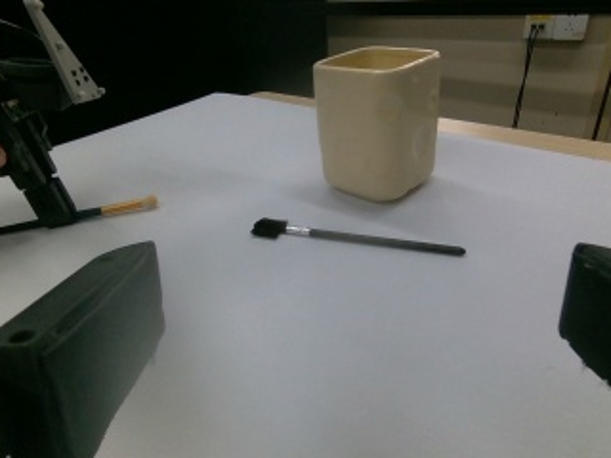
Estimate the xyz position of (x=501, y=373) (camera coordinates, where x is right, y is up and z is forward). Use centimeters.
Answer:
(9.7, -7.1, 20.0)

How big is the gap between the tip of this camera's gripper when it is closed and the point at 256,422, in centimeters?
12.3

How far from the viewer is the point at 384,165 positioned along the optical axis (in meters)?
0.32

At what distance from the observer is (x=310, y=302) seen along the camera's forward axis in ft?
0.85

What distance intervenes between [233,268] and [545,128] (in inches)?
56.59

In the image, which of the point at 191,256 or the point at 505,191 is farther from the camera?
the point at 505,191

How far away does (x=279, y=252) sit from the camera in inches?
12.16

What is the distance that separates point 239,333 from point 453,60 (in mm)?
1497

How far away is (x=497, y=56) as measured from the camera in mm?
1363

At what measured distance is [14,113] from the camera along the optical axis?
0.32 meters

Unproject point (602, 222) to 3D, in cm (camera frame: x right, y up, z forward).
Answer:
(21.9, 0.5, 29.4)

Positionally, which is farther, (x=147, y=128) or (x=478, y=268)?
(x=147, y=128)

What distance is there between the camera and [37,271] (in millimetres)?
321

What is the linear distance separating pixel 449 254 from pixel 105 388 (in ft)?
0.83

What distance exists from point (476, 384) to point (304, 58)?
135.2 cm

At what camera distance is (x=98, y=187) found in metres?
0.44

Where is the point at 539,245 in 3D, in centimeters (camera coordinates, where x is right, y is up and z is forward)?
(16.3, -1.1, 28.1)

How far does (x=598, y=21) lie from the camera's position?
1.16 metres

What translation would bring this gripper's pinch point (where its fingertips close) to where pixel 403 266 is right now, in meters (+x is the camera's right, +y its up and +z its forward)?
(0.053, -0.017, 0.166)

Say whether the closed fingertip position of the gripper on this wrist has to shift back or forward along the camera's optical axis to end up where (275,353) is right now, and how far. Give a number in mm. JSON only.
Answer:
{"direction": "forward", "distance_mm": 117}

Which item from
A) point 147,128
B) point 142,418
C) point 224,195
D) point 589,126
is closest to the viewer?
point 142,418

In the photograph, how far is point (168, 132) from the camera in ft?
1.88

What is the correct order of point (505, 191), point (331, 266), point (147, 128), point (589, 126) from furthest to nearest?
point (589, 126) > point (147, 128) > point (505, 191) > point (331, 266)

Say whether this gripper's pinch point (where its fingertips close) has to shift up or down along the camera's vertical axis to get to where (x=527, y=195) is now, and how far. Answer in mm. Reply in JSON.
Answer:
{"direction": "up", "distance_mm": 36}

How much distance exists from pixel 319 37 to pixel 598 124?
0.95 meters

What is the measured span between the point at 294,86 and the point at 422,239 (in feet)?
3.91

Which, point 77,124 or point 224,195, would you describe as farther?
point 77,124
